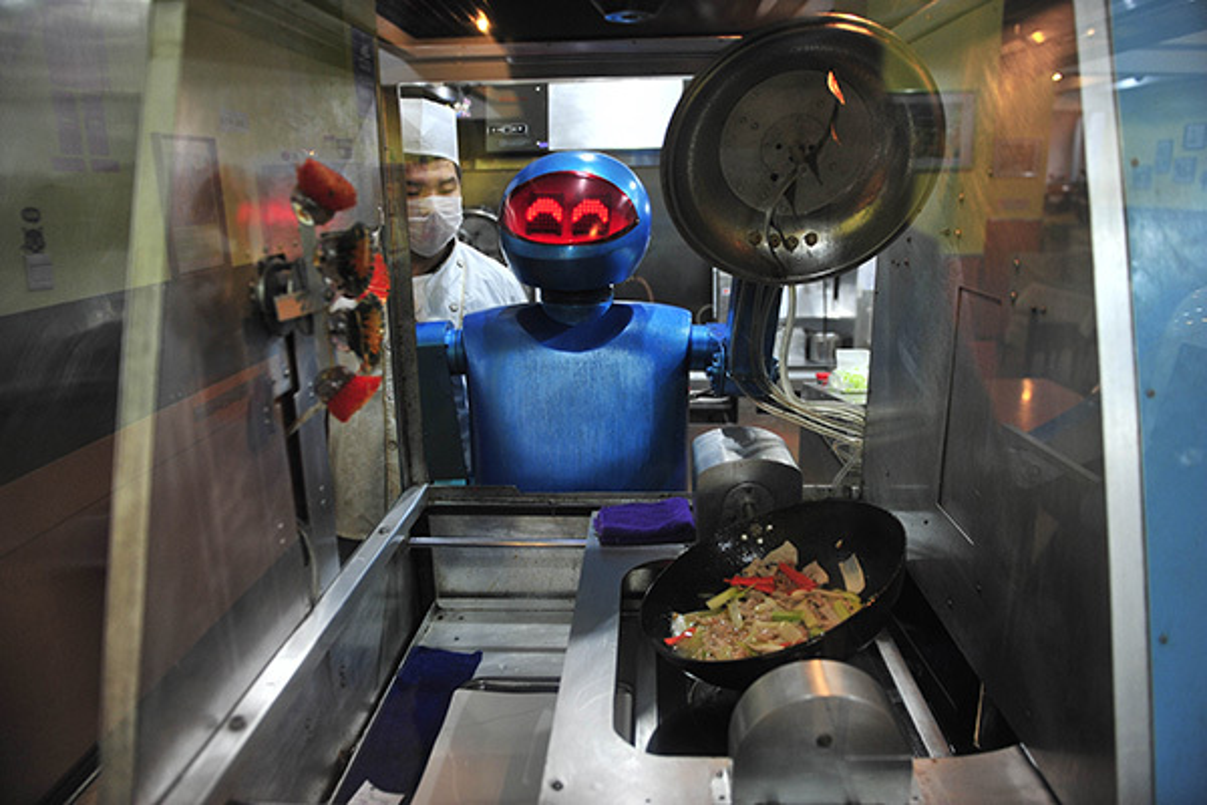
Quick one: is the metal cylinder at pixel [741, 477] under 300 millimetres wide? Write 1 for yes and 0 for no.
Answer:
1
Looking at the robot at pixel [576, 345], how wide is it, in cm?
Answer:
~60.5 centimetres.
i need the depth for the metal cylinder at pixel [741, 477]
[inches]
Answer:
~51.2 inches.
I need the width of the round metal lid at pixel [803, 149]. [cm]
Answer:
~36.8 centimetres.
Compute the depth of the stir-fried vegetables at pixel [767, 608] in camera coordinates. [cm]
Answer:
~115.4 centimetres.
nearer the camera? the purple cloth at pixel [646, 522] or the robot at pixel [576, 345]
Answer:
The purple cloth.
